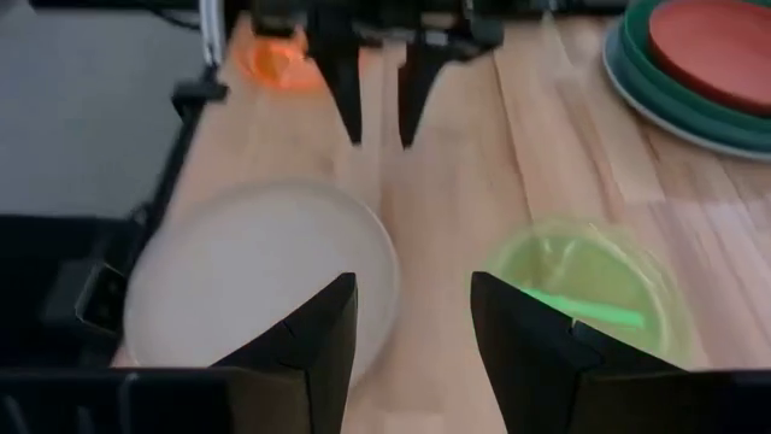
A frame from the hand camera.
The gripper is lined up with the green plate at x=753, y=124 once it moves 328 mm right and 12 mm up.
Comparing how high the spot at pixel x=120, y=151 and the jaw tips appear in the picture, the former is higher.
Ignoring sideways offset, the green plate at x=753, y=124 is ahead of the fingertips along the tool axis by 269 mm.
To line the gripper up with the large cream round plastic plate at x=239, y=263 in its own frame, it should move 129 mm left and 90 mm down.
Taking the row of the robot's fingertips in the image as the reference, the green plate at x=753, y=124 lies above it.
